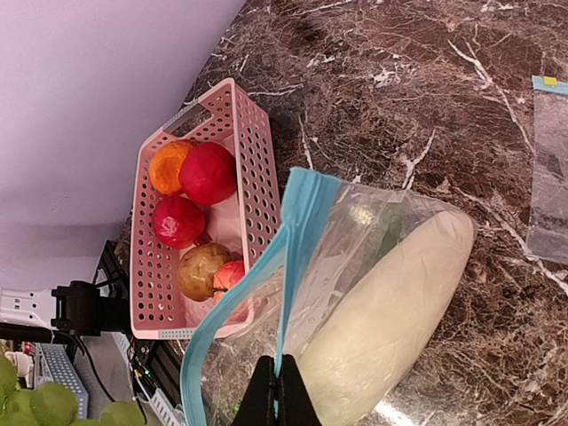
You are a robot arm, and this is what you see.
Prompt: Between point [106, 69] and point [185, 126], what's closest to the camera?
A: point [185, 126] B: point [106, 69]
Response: A

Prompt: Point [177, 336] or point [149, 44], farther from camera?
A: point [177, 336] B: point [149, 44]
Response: B

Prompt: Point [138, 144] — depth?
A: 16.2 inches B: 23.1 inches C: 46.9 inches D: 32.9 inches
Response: B

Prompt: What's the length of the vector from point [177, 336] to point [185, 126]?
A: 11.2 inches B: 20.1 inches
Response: A

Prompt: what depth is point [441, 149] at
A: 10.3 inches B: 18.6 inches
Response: A

